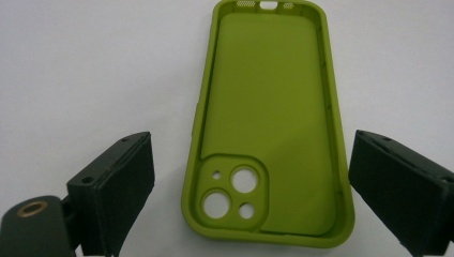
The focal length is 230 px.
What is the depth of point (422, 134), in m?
0.129
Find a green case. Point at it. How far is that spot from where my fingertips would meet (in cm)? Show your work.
Where the fingertips would meet: pixel (247, 144), depth ≈ 11.4 cm
Green case: pixel (267, 130), depth ≈ 13.2 cm
Ahead = object depth - fingertip depth = 13.2 - 11.4 = 1.8 cm
Right of the fingertips ≈ 1.3 cm
Down from the fingertips ≈ -0.7 cm
Total distance = sqrt(ahead^2 + right^2 + down^2) = sqrt(1.8^2 + 1.3^2 + (-0.7)^2) = 2.3 cm
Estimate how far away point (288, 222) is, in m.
0.111
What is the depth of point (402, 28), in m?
0.165
